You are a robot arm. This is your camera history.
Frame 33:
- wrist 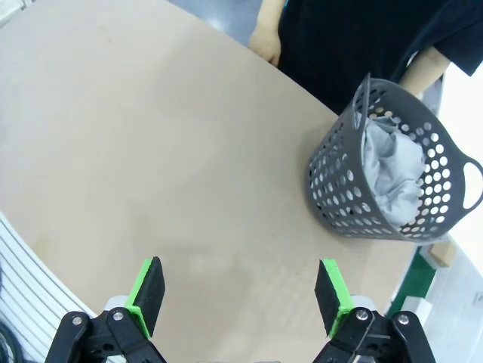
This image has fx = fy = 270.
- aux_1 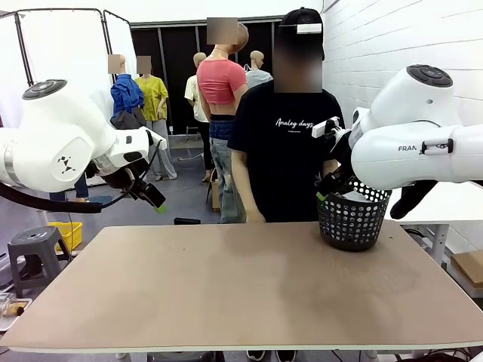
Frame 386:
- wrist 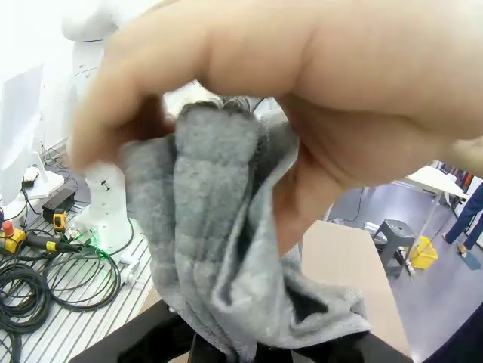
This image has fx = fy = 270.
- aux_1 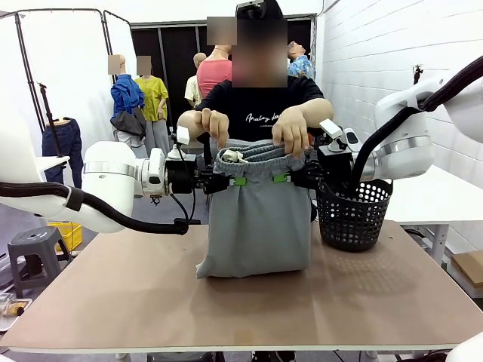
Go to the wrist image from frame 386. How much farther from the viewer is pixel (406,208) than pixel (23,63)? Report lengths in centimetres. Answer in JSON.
{"result_cm": 142.3}

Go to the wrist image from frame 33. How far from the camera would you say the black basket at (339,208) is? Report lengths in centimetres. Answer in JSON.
{"result_cm": 38.8}

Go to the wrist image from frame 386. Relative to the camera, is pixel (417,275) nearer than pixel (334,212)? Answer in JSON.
{"result": true}

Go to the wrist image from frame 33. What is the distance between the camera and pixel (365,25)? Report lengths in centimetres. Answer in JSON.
{"result_cm": 42.1}

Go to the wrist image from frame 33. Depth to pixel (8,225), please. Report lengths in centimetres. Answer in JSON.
{"result_cm": 37.2}

